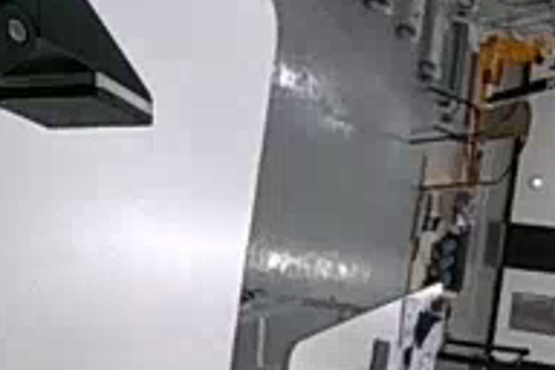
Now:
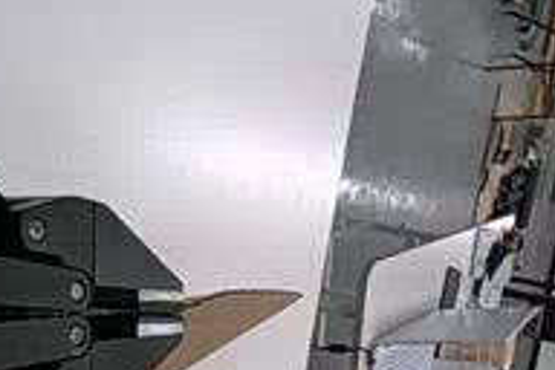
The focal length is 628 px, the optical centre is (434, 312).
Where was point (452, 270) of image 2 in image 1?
[380, 342]
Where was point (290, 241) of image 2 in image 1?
[193, 337]
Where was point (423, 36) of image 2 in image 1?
[346, 114]
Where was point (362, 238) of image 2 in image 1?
[291, 315]
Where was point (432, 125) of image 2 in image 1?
[360, 198]
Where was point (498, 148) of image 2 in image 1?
[427, 216]
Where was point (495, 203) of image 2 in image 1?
[428, 270]
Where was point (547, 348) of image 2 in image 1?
out of view
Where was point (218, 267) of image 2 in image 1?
out of view
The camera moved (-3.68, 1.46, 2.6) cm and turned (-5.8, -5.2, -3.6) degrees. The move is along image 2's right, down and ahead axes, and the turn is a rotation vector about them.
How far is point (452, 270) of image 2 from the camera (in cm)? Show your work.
In image 1: (380, 342)
Lens distortion: small
Without the rotation = (380, 342) rotated by (5.8, 5.2, 3.6) degrees = (437, 277)
Disparity in x = 437 - 452 = -15 px
Pixels from centre = 437 - 434 = 3 px
Depth = (focal length × move right - pixels from centre × move ahead) / disparity = (628 × (-3.68) - 3 × 2.6) / (-15) = (-2311.04 - 7.8) / (-15) = -2318.84 / (-15) = 154.6 cm
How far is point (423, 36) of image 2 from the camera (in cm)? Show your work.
In image 1: (346, 114)
Lens distortion: small
Without the rotation = (346, 114) rotated by (5.8, 5.2, 3.6) degrees = (416, 40)
Disparity in x = 416 - 423 = -7 px, too small to triangulate
Depth ≈ 301.0 cm
